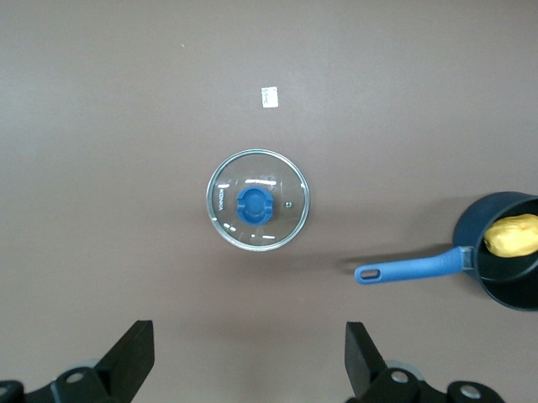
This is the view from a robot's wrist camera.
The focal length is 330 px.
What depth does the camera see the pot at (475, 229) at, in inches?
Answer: Roughly 18.6 inches.
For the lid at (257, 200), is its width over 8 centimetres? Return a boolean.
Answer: True
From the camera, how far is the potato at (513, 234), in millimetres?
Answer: Roughly 471 millimetres.
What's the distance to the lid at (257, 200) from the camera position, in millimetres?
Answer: Roughly 497 millimetres.
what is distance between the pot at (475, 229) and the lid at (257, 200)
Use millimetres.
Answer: Roughly 322 millimetres.
